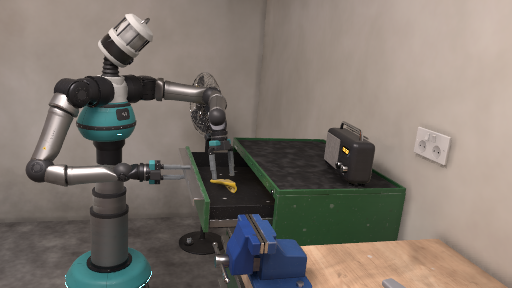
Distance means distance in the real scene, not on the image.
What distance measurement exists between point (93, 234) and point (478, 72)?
1544mm

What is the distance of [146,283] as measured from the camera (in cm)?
182.6

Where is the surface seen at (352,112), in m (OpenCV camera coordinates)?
(0.415, -0.135, 1.729)

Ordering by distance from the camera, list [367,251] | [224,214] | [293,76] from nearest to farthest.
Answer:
[367,251] → [224,214] → [293,76]

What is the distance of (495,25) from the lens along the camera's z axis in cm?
103.1

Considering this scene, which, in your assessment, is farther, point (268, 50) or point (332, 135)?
point (268, 50)

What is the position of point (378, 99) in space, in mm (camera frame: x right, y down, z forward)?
(469, -170, 1539)

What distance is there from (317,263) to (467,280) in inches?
14.57

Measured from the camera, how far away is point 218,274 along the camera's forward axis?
8.156 ft

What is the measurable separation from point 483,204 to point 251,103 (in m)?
2.23

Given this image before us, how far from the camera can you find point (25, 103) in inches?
107.55

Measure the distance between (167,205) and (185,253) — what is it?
591mm

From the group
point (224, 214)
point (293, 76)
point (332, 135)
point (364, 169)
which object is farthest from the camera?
point (293, 76)

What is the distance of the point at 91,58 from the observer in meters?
2.77

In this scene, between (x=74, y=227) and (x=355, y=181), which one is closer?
(x=355, y=181)

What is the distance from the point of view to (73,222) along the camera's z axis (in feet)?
9.79

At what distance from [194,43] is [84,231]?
1560mm

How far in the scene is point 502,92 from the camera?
3.305 ft

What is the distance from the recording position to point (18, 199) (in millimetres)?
2880

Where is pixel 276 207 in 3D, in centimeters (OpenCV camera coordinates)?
(6.4, 19.8, 125.1)

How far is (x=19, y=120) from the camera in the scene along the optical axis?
2.75 meters

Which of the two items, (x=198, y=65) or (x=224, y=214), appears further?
(x=198, y=65)

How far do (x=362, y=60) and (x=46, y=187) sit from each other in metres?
2.41
